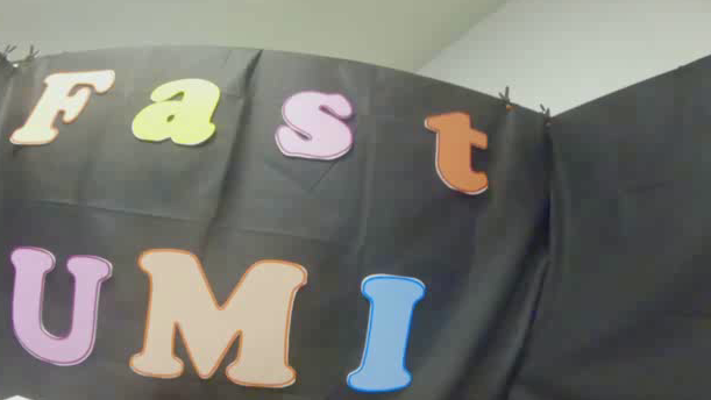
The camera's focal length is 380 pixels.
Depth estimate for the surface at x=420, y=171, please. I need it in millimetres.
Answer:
The depth is 993 mm.
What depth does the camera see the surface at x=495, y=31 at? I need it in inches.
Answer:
It's about 69.8 in away.
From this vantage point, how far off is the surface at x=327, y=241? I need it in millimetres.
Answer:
About 856 mm from the camera.
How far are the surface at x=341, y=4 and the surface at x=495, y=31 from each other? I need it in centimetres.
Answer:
85.2 cm or so.
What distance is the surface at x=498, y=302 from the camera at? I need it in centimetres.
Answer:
91.2 cm, roughly.
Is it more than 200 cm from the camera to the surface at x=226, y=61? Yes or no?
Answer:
No.
